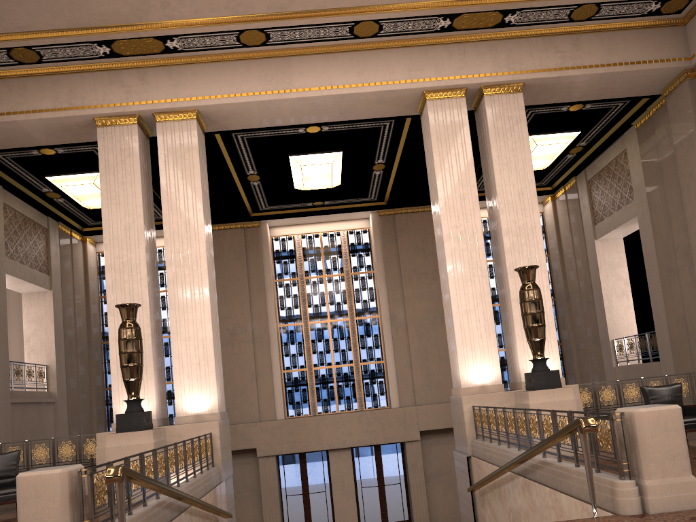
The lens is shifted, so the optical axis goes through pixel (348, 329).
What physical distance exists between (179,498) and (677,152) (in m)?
10.7

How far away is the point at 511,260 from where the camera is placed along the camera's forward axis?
1032 centimetres

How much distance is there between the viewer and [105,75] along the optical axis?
10312 mm

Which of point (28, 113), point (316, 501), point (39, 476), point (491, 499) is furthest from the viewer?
point (316, 501)

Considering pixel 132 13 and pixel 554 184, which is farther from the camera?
pixel 554 184

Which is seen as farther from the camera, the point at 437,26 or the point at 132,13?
the point at 437,26

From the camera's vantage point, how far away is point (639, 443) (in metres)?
4.77

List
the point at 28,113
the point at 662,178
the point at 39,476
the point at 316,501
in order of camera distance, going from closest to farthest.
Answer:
the point at 39,476
the point at 28,113
the point at 662,178
the point at 316,501

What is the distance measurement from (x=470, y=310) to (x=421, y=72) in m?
4.27

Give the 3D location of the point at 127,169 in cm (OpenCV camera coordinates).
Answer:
(-380, -276, 1031)

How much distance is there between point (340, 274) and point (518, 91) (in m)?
8.17

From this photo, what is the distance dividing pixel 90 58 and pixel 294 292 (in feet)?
28.6

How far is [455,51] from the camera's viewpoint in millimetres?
10548

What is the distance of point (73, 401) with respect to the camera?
15.3 meters

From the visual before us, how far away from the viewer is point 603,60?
10608 millimetres

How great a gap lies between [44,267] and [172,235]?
6.27 m

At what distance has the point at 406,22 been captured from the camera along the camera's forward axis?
10.0 metres

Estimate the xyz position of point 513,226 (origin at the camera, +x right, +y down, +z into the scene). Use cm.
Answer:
(287, -179, 1039)

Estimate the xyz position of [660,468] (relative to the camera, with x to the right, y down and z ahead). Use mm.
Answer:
(2460, 1094, 4716)

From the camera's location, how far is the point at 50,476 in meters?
4.57

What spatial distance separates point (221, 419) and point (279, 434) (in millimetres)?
6283

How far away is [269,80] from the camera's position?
10.4m
